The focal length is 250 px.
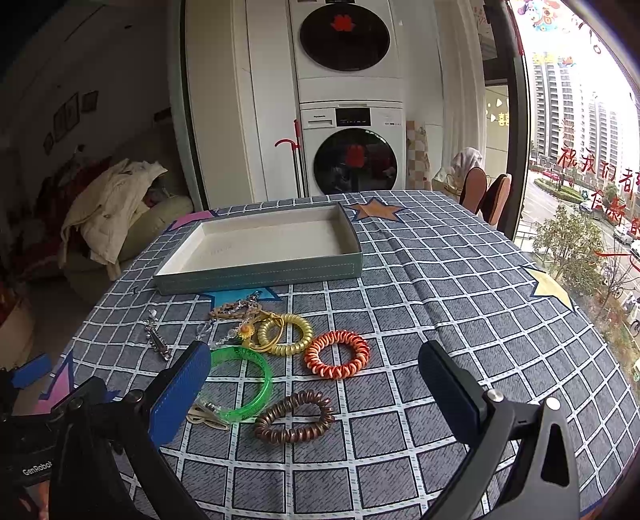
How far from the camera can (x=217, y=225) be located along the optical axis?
1.588 feet

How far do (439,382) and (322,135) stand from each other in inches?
56.94

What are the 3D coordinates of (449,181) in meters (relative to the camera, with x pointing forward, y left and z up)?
(1.003, -0.658, 0.447)

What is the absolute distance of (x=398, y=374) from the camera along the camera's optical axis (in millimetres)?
192

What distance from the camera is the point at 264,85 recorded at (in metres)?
1.118

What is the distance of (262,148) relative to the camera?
134.9 cm

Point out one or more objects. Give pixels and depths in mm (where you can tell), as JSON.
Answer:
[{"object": "green bangle", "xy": [244, 384]}, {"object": "grey-green tray", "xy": [260, 274], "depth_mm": 306}, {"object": "brown coil tie", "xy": [295, 416]}, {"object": "yellow coil tie", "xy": [285, 334]}, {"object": "silver clip", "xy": [157, 340], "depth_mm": 239}, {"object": "orange coil tie", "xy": [337, 354]}]

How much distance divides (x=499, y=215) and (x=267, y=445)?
1199 millimetres

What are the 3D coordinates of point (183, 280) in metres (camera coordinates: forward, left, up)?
(0.305, 0.179, -0.010)

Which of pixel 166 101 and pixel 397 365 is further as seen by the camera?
pixel 166 101

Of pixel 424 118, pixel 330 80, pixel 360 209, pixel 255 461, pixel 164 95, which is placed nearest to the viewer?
pixel 255 461

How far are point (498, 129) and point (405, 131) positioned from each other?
1.929 ft

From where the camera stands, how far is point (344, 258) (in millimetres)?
299

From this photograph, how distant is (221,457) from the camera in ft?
0.453

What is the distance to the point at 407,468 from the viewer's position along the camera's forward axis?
0.122 m

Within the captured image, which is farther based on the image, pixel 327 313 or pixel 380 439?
pixel 327 313

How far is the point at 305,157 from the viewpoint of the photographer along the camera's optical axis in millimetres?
1307

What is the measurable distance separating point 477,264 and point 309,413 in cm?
31.4
